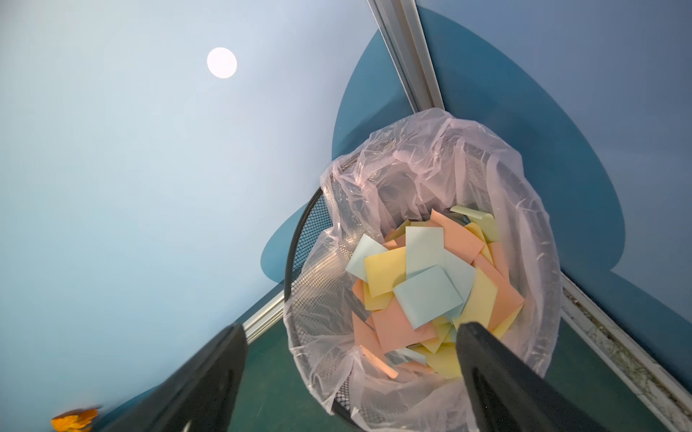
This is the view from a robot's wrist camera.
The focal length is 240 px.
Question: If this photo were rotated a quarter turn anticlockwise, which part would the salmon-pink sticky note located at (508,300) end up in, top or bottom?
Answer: top

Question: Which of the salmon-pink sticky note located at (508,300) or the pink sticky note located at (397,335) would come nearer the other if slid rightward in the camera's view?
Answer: the pink sticky note

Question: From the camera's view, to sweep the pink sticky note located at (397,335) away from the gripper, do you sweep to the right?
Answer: yes

